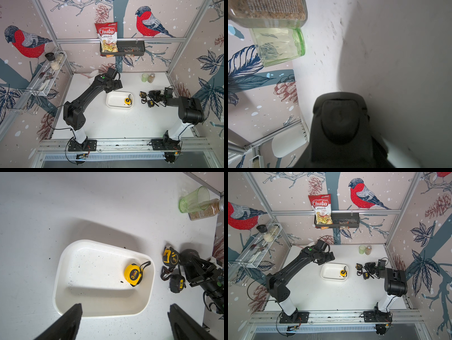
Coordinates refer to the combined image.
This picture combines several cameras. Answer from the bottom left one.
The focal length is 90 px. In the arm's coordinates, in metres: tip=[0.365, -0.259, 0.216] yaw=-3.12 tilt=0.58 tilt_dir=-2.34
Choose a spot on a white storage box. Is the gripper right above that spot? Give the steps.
White storage box: pixel (58, 273)
Spot straight below the gripper: (96, 267)
Gap right in the picture ≈ -0.082 m
Gap up in the picture ≈ 0.008 m, ignoring height (the point only appears below the landing spot because of the viewpoint)
Picture right, in the arm's axes = (cos(yaw), sin(yaw)) = (cos(-3.12), sin(-3.12)) = (-1.000, -0.022)
Picture up, in the arm's axes = (-sin(yaw), cos(yaw)) = (0.022, -1.000)
Move = gap right · picture right + gap up · picture up = -0.082 · (-1.000, -0.022) + 0.008 · (0.022, -1.000) = (0.082, -0.006) m
New position = tip + move = (0.365, -0.259) + (0.082, -0.006) = (0.447, -0.265) m
Length of the move = √(0.082² + (-0.006)²) = 0.082 m
Lined up (within 0.02 m)? 0.082 ≥ 0.02, so no
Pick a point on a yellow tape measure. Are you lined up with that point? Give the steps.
Yellow tape measure: pixel (133, 274)
Spot straight below the gripper: (96, 267)
Gap right in the picture ≈ 0.105 m
Gap up in the picture ≈ -0.025 m
Picture right, in the arm's axes = (cos(yaw), sin(yaw)) = (cos(-3.12), sin(-3.12)) = (-1.000, -0.022)
Picture up, in the arm's axes = (-sin(yaw), cos(yaw)) = (0.022, -1.000)
Move = gap right · picture right + gap up · picture up = 0.105 · (-1.000, -0.022) + (-0.025) · (0.022, -1.000) = (-0.106, 0.023) m
New position = tip + move = (0.365, -0.259) + (-0.106, 0.023) = (0.259, -0.236) m
Length of the move = √((-0.106)² + 0.023²) = 0.108 m
Lined up (within 0.02 m)? 0.108 ≥ 0.02, so no
